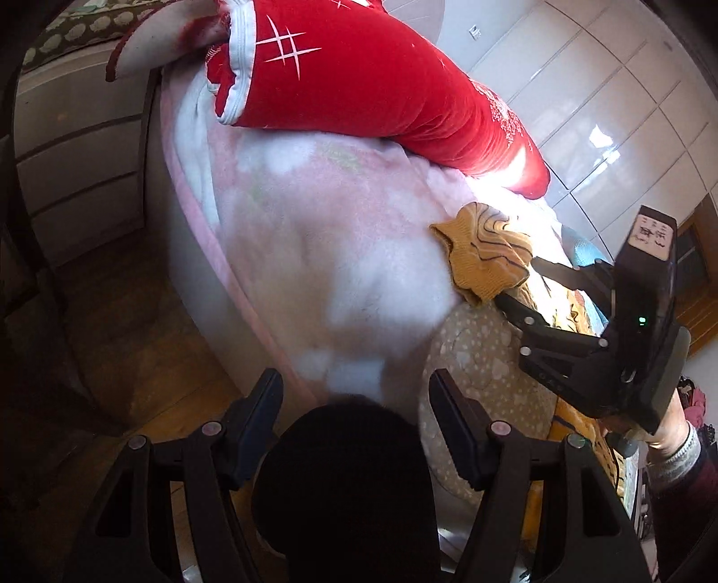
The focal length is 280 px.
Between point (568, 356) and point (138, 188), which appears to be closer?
point (568, 356)

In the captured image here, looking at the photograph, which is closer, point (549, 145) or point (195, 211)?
point (195, 211)

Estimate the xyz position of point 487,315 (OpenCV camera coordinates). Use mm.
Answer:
(103, 12, 199)

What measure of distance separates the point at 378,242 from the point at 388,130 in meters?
0.141

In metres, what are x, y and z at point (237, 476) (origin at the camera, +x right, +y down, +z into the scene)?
(-0.033, 0.049, 0.060)

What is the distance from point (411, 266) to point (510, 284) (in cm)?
8.8

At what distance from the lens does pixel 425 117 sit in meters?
0.230

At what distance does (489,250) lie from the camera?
21.0cm

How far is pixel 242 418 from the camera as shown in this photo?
0.078 m

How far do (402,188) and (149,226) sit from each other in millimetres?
659

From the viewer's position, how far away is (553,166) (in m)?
1.611

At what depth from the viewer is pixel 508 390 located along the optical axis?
0.591ft

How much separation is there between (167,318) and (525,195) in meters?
1.045

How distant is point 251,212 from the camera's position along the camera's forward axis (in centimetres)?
22.4

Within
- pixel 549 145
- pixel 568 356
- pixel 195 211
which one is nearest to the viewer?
pixel 568 356

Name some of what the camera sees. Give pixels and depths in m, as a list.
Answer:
- long red pillow [368, 76]: 0.160 m
- pink fleece blanket [323, 215]: 0.195 m

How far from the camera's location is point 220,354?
506mm

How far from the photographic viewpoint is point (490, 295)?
0.621 feet
